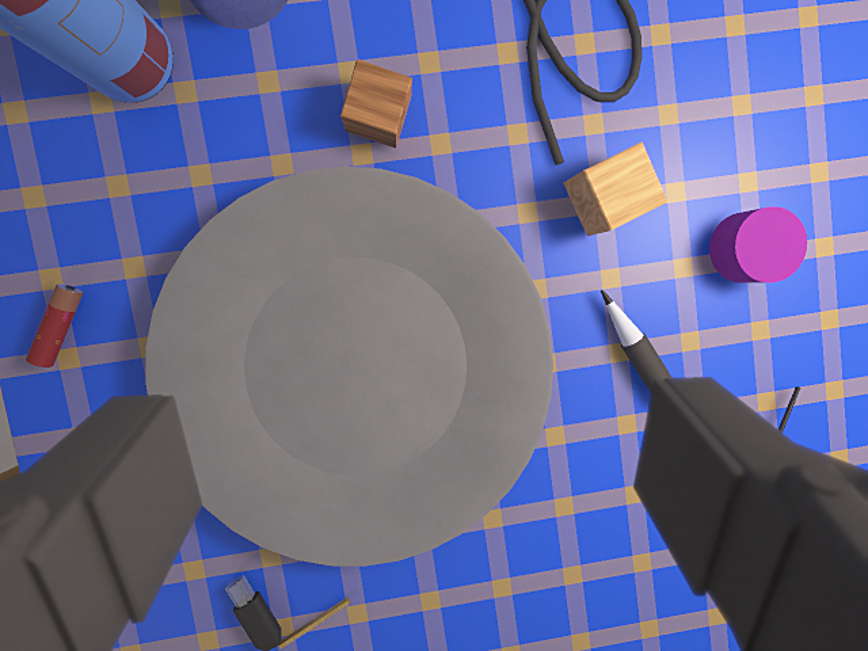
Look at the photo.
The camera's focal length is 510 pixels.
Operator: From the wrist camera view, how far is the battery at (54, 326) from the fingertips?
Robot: About 12.3 inches
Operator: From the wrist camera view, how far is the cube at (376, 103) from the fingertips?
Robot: About 9.8 inches
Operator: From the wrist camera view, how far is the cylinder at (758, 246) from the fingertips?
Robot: About 12.4 inches
